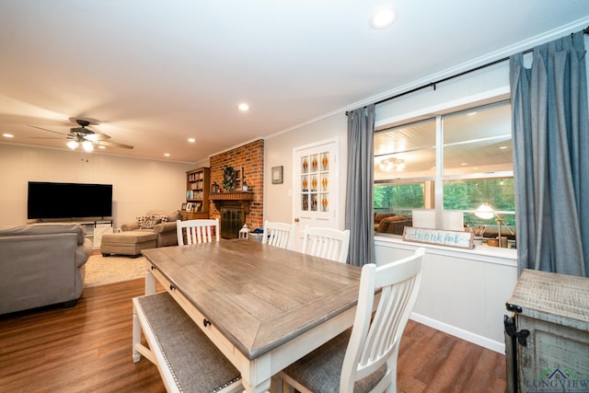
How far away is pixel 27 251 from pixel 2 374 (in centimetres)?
125

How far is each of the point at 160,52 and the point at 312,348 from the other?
236cm

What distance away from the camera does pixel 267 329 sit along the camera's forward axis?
77 cm

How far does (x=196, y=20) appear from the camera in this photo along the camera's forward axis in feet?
5.10

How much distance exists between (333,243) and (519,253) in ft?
4.48

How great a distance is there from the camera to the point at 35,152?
5203 millimetres

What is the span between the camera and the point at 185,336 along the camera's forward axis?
3.89 feet

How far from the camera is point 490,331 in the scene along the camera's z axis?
1860mm

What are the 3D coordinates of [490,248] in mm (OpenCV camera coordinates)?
(1723, 462, 2006)

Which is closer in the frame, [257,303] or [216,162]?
[257,303]

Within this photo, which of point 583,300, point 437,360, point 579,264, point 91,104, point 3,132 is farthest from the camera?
point 3,132

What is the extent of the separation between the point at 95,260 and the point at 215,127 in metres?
3.37

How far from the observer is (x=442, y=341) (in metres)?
1.95

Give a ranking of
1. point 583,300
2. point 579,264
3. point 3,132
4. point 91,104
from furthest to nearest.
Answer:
point 3,132 > point 91,104 > point 579,264 > point 583,300

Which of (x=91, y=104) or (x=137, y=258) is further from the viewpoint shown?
(x=137, y=258)

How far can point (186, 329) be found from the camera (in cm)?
125

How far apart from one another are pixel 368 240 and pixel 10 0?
10.8 feet

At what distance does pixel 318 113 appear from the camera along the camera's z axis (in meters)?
3.20

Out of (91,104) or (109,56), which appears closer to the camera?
(109,56)

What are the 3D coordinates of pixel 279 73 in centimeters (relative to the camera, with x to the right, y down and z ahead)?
(-15, -119, 219)

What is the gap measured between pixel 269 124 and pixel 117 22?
2.24m

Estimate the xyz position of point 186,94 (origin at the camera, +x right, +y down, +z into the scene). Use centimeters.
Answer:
(-125, -118, 263)

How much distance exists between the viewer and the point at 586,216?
1466 millimetres
